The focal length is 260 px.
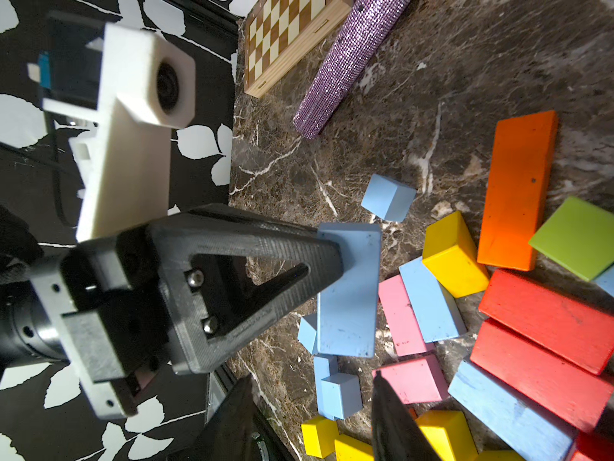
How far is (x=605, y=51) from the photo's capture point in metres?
0.144

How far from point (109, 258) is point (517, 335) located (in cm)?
21.5

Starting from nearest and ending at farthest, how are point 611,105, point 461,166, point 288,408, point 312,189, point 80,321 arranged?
point 80,321
point 611,105
point 461,166
point 312,189
point 288,408

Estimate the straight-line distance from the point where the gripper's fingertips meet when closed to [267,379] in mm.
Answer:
386

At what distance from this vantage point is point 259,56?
1.400 feet

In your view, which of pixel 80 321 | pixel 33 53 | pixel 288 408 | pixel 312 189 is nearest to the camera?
pixel 80 321

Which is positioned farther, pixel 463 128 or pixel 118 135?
pixel 463 128

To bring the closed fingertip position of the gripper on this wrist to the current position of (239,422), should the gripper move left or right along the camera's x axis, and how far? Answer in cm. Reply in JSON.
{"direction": "left", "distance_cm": 2.0}

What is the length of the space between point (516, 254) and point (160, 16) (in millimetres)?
722

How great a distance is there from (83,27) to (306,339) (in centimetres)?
29.1

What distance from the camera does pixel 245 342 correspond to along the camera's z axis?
10.6 cm

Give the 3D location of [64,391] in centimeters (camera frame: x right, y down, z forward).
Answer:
(-45.3, 27.9, 47.8)

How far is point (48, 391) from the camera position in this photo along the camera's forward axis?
0.466 m

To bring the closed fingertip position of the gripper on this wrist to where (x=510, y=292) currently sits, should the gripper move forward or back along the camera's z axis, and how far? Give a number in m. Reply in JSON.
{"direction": "forward", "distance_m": 0.066}

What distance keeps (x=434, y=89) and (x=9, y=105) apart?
64.0 centimetres

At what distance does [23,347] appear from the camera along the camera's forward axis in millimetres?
118

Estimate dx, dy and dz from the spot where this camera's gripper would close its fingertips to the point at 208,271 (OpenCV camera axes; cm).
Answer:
(-4.1, -3.7, 1.0)

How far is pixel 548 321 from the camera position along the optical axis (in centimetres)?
14.5

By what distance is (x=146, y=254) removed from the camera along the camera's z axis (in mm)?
94

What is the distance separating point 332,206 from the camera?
31.9cm

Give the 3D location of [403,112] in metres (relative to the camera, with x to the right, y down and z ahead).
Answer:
(0.091, -0.103, 0.244)

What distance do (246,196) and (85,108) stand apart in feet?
1.408

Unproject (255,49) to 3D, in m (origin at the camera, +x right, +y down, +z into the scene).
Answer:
(-0.087, -0.283, 0.440)

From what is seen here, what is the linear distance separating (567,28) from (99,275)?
26.9 cm

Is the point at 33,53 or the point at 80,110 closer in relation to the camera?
the point at 80,110

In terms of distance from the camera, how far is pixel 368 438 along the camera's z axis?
261 mm

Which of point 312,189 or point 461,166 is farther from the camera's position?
point 312,189
